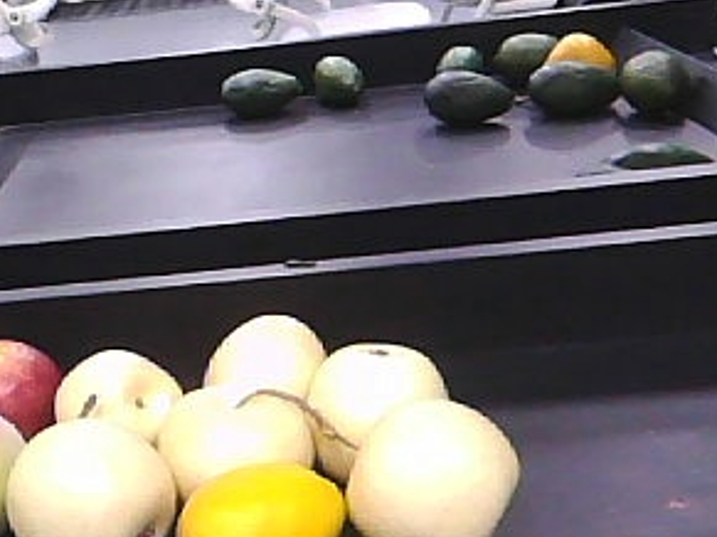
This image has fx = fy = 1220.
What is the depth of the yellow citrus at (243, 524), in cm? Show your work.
Actual size ≈ 8.0 cm
Edge pixels: (178, 524), (343, 524)
Size in pixels = 343 - 178 = 165 px
Distance from the camera = focal length × actual size / size in pixels = 1220 × 8.0 / 165 = 59.2 cm
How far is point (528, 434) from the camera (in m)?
0.710
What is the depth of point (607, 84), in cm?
131.0
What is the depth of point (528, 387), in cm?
76.5
